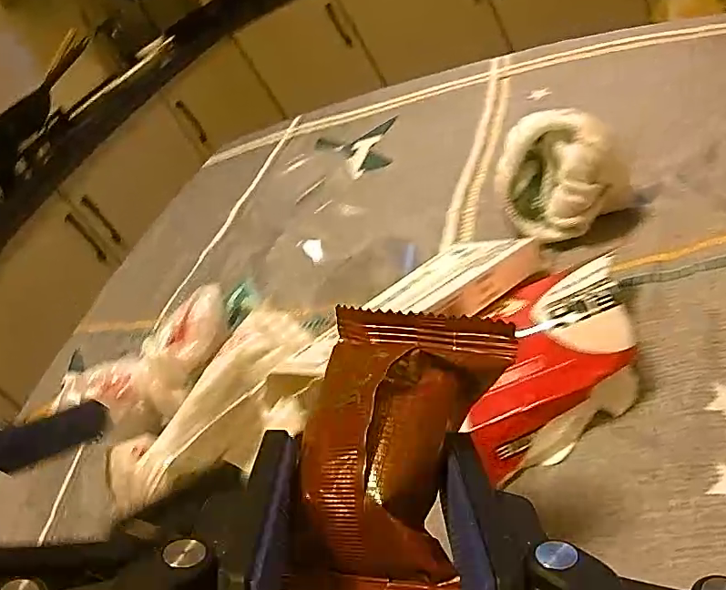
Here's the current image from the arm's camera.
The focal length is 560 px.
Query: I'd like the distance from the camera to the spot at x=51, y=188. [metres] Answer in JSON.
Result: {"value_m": 1.002}
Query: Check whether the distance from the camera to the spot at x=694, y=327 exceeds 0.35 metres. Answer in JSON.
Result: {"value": false}
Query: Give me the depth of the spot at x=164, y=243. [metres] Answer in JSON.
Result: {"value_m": 0.475}
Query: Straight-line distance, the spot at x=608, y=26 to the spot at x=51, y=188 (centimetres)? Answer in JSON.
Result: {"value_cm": 130.1}
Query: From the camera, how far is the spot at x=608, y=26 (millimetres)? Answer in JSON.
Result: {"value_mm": 1130}
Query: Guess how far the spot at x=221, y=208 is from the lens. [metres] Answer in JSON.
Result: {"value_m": 0.469}
